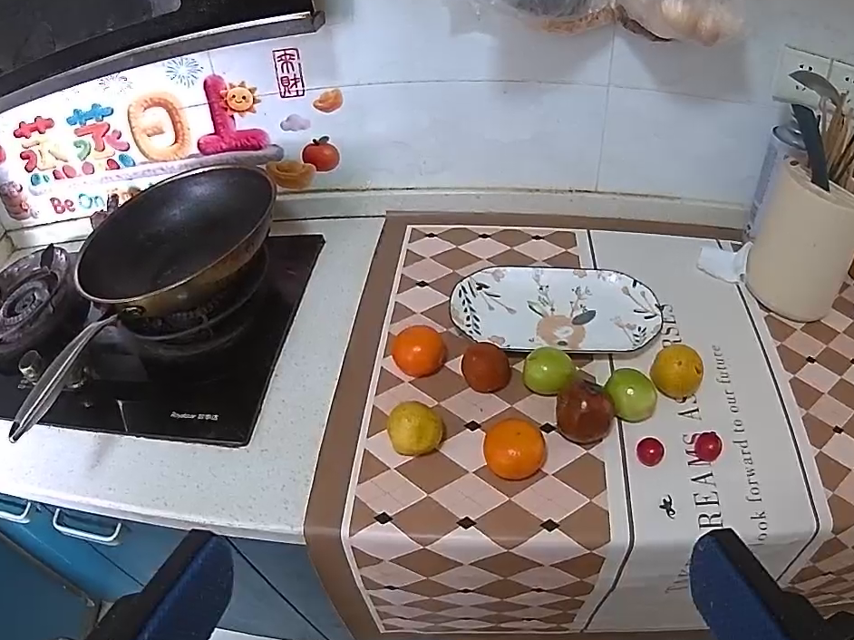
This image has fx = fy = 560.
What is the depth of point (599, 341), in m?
0.69
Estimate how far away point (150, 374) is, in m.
0.68
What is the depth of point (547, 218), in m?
0.89
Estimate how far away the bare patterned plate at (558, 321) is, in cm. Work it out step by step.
Real size: about 28.4 cm
Opposite edges: (448, 306), (662, 314)
Size in the image = sqrt((662 - 448)^2 + (314 - 306)^2) = 214 px
Depth = focal length * real size / size in the image = 560 * 28.4 / 214 = 74.3 cm
